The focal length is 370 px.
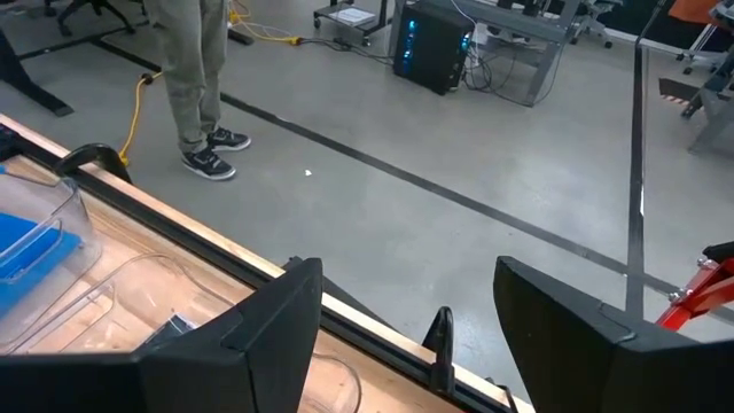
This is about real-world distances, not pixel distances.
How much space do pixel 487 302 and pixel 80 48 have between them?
3.087 meters

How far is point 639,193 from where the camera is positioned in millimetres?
2185

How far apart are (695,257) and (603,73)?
7.436ft

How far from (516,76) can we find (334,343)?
3.184 meters

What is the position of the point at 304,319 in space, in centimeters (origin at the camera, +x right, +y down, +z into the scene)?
(-1.6, 2.5, 8.4)

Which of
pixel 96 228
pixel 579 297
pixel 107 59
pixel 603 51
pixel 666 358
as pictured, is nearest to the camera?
pixel 666 358

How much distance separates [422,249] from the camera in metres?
1.674

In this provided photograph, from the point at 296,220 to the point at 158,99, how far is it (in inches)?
51.88

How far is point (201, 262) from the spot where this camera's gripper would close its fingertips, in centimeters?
43.9

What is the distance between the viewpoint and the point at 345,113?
7.946 ft

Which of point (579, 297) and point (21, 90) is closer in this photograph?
point (579, 297)

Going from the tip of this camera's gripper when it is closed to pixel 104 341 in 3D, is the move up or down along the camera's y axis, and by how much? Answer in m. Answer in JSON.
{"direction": "down", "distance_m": 0.125}

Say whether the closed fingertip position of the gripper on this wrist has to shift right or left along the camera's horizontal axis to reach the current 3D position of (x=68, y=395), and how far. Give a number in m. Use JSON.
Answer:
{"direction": "left", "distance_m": 0.040}

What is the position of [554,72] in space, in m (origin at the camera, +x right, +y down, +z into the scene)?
(1.618, -1.200, 3.294)

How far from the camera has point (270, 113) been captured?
2309 mm

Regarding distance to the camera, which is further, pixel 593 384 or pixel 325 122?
pixel 325 122

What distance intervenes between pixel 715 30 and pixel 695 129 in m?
2.036

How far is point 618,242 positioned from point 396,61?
6.396 ft

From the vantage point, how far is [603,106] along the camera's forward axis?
2.975m

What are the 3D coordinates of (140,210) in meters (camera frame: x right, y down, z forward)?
(-0.327, 0.004, 0.518)

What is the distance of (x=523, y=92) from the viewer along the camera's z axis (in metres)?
2.906

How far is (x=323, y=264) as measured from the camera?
1544 mm

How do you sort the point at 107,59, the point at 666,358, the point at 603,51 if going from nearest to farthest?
the point at 666,358 → the point at 107,59 → the point at 603,51

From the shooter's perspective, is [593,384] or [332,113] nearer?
[593,384]

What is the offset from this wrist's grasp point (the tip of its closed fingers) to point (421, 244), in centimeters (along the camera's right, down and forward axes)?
(20.9, 15.2, 158.1)

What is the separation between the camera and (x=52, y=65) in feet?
7.716

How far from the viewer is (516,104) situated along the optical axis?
2792 mm
